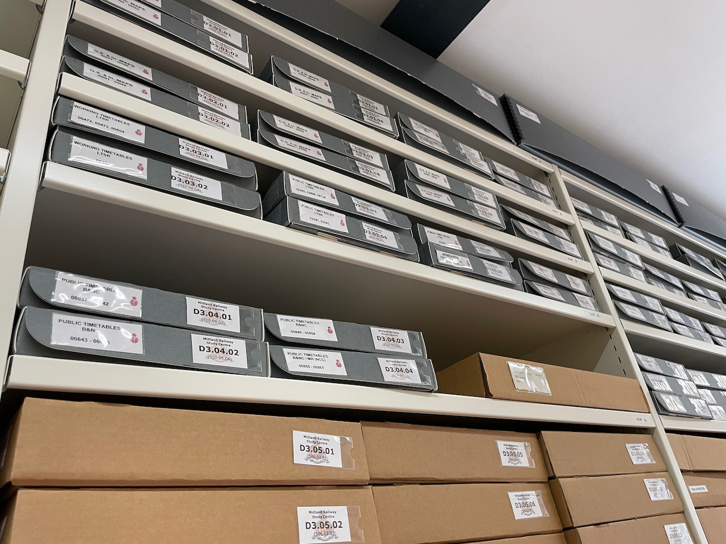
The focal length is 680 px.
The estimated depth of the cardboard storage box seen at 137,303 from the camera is 40.5 inches.
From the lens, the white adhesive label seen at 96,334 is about 38.2 inches away.
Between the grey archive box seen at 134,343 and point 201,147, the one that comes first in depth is the grey archive box seen at 134,343.
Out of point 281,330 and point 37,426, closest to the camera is point 37,426.
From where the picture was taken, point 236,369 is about 42.5 inches away.
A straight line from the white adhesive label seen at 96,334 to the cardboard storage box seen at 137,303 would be 3.2 inches long.
